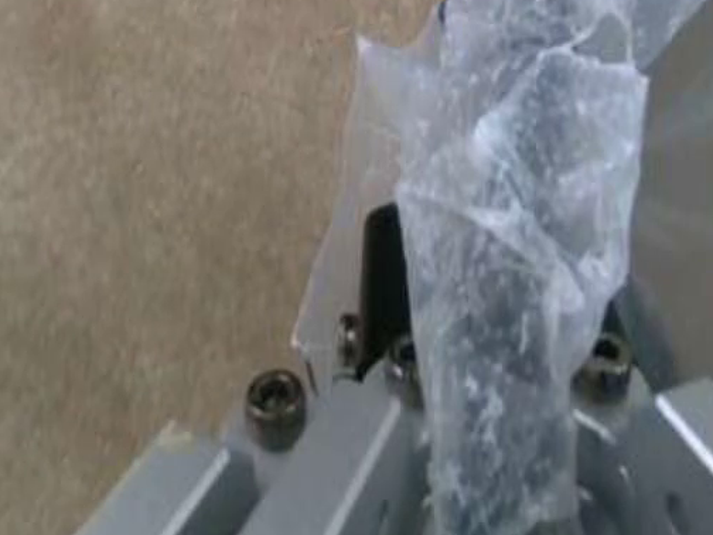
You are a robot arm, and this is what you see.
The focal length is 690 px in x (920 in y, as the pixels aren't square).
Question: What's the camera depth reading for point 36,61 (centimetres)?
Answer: Depth: 42.8 cm.

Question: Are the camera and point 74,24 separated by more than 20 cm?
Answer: yes

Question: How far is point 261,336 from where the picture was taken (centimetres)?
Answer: The camera is 39.5 cm from point 261,336.

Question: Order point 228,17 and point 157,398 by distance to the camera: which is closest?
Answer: Point 157,398 is nearer.

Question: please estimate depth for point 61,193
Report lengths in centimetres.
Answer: Approximately 40.6 cm.

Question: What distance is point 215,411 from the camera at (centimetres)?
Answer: It's 38.0 cm away.

